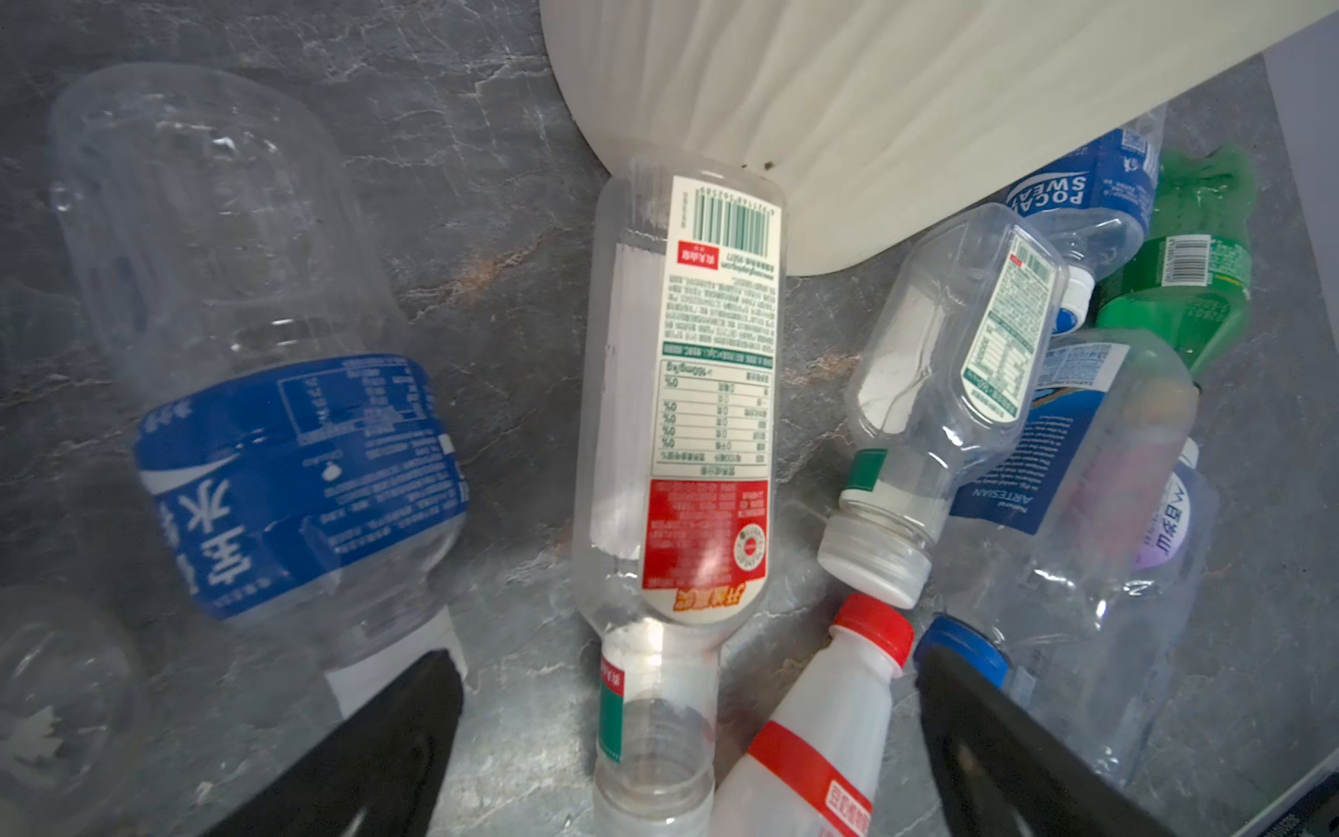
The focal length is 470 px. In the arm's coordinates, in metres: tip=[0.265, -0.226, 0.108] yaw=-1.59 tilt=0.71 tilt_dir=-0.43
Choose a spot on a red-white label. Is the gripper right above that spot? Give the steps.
Red-white label: at (778, 748)
Spot straight below the gripper: (622, 627)
Error right in the picture ≈ 0.065 m
Error up in the picture ≈ -0.050 m
Picture right, in the arm's axes = (cos(yaw), sin(yaw)) = (cos(-1.59), sin(-1.59)) = (-0.019, -1.000)
Picture up, in the arm's axes = (-sin(yaw), cos(yaw)) = (1.000, -0.019)
Move = error right * picture right + error up * picture up = 0.065 * (-0.019, -1.000) + (-0.050) * (1.000, -0.019) = (-0.051, -0.064) m
Goal = tip + move = (0.265, -0.226) + (-0.051, -0.064) = (0.214, -0.290) m
Distance to move = sqrt((-0.051)^2 + (-0.064)^2) = 0.082 m
Lined up (within 0.02 m)? 0.082 >= 0.02, so no
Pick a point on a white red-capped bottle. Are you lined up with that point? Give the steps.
White red-capped bottle: at (802, 782)
Spot straight below the gripper: (622, 627)
Error right in the picture ≈ 0.067 m
Error up in the picture ≈ -0.056 m
Picture right, in the arm's axes = (cos(yaw), sin(yaw)) = (cos(-1.59), sin(-1.59)) = (-0.019, -1.000)
Picture up, in the arm's axes = (-sin(yaw), cos(yaw)) = (1.000, -0.019)
Move = error right * picture right + error up * picture up = 0.067 * (-0.019, -1.000) + (-0.056) * (1.000, -0.019) = (-0.057, -0.066) m
Goal = tip + move = (0.265, -0.226) + (-0.057, -0.066) = (0.208, -0.292) m
Distance to move = sqrt((-0.057)^2 + (-0.066)^2) = 0.087 m
Lined up (within 0.02 m)? 0.087 >= 0.02, so no
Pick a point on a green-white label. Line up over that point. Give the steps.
Green-white label: at (1001, 358)
Spot straight below the gripper: (622, 627)
Error right in the picture ≈ 0.148 m
Error up in the picture ≈ 0.086 m
Picture right, in the arm's axes = (cos(yaw), sin(yaw)) = (cos(-1.59), sin(-1.59)) = (-0.019, -1.000)
Picture up, in the arm's axes = (-sin(yaw), cos(yaw)) = (1.000, -0.019)
Move = error right * picture right + error up * picture up = 0.148 * (-0.019, -1.000) + 0.086 * (1.000, -0.019) = (0.083, -0.150) m
Goal = tip + move = (0.265, -0.226) + (0.083, -0.150) = (0.348, -0.376) m
Distance to move = sqrt(0.083^2 + (-0.150)^2) = 0.171 m
Lined up to begin with (within 0.02 m)? 0.171 >= 0.02, so no
